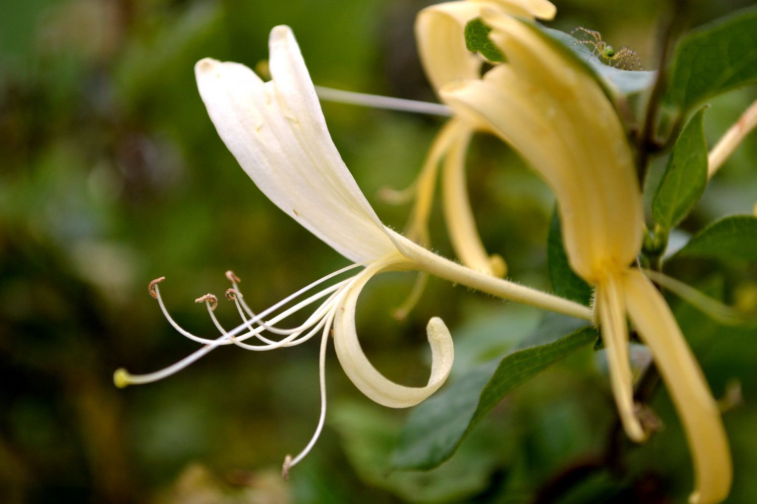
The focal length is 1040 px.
- please estimate depth for the spot at (538, 131)
Answer in a sentence.
- The camera is separated from the spot at (538, 131) by 85 mm.
- please estimate depth for the spot at (532, 144)
Answer in a sentence.
- The camera is separated from the spot at (532, 144) by 85 mm.
- please estimate depth for the green spider
Answer in a sentence.
- The camera is separated from the green spider by 99 mm.
- please estimate depth for the white petal @ (290, 147)
Answer in a sentence.
- The camera is separated from the white petal @ (290, 147) by 98 mm.
- please estimate depth for the spot at (303, 132)
Answer in a sentence.
- The camera is separated from the spot at (303, 132) by 97 mm.
- please estimate depth for the spot at (680, 180)
Answer in a sentence.
- The camera is separated from the spot at (680, 180) by 98 mm.
